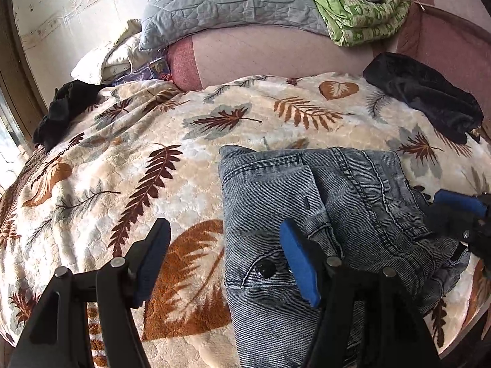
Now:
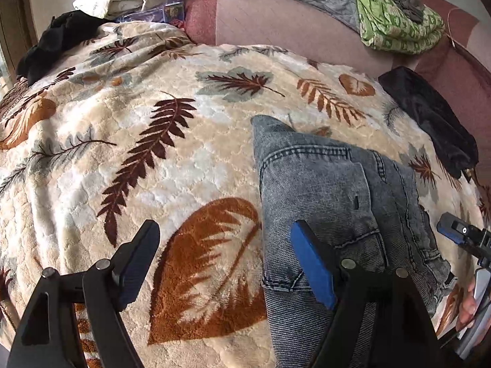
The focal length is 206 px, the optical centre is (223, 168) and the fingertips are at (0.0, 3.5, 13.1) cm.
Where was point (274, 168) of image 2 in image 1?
[226, 187]
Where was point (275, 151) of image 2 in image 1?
[227, 174]
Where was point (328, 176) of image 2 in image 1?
[271, 184]
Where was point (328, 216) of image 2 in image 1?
[276, 220]
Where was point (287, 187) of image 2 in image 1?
[235, 201]
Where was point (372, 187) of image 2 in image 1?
[325, 185]
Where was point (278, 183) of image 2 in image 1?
[228, 200]
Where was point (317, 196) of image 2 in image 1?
[261, 204]
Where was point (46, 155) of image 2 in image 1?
[68, 207]
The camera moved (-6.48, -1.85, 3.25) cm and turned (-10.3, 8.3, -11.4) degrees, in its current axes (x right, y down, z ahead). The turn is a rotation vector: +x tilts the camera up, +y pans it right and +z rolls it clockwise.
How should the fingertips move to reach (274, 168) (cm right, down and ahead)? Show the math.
Match in image 1: (226, 187)
Lens distortion: small
Corrected for the turn = (226, 187) rotated by (10.3, -8.3, 11.4) degrees = (196, 147)
Disparity in x = 196 - 274 = -78 px
Pixels from centre = 196 - 223 = -27 px
Depth = (focal length · move right - pixels from centre · move ahead) / disparity = (206 · (-6.48) - (-27) · 3.25) / (-78) = (-1334.88 - (-87.75)) / (-78) = -1247.13 / (-78) = 16.0 cm
Right of the camera = (x - centre x) · depth / focal length = (274 - 223) · 16.0 / 206 = 4.0 cm
Down from the camera = (y - centre y) · depth / focal length = (168 - 168) · 16.0 / 206 = 0.0 cm
Offset = (right, down, depth) - fingertips = (4.0, 0.0, 16.0) - (0.0, 3.5, 13.1) = (4.0, -3.5, 2.9) cm
Between the fingers? no
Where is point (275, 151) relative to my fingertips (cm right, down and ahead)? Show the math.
Match in image 1: (227, 174)
Lens distortion: small
Corrected for the turn = (227, 174) rotated by (10.3, -8.3, 11.4) degrees = (199, 134)
Disparity in x = 199 - 275 = -76 px
Pixels from centre = 199 - 223 = -24 px
Depth = (focal length · move right - pixels from centre · move ahead) / disparity = (206 · (-6.48) - (-24) · 3.25) / (-76) = (-1334.88 - (-78)) / (-76) = -1256.88 / (-76) = 16.5 cm
Right of the camera = (x - centre x) · depth / focal length = (275 - 223) · 16.5 / 206 = 4.2 cm
Down from the camera = (y - centre y) · depth / focal length = (151 - 168) · 16.5 / 206 = -1.4 cm
Offset = (right, down, depth) - fingertips = (4.2, -1.4, 16.5) - (0.0, 3.5, 13.1) = (4.2, -4.9, 3.4) cm
Between the fingers? no
